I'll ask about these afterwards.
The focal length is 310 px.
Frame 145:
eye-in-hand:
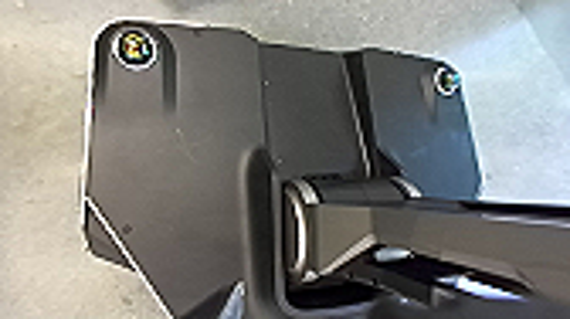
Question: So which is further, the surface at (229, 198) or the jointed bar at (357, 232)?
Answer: the surface at (229, 198)

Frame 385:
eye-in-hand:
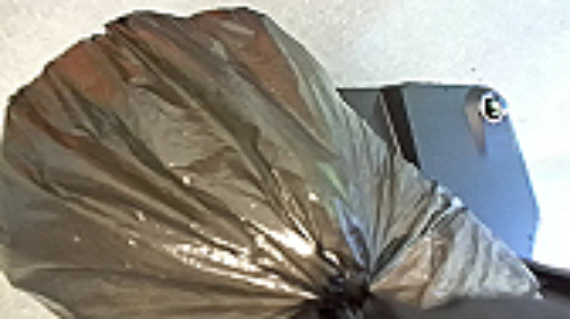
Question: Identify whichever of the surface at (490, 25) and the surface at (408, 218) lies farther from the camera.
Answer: the surface at (490, 25)

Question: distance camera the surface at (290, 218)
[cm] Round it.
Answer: 12 cm

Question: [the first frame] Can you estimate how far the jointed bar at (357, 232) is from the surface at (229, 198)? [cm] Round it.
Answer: 18 cm

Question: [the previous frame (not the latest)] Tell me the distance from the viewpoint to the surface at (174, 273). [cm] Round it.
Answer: 37 cm

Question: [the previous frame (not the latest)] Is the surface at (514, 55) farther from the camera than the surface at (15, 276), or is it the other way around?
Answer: the surface at (514, 55)

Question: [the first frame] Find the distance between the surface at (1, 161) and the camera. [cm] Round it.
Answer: 60 cm

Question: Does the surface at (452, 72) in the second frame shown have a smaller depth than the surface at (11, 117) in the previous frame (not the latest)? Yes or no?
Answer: no

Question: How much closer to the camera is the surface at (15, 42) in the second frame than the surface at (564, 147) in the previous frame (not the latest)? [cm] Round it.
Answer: 54 cm

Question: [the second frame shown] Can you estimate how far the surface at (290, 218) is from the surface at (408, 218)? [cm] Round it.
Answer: 6 cm

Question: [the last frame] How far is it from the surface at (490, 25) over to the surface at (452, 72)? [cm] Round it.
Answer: 25 cm

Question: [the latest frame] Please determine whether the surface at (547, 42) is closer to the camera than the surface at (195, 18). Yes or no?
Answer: no

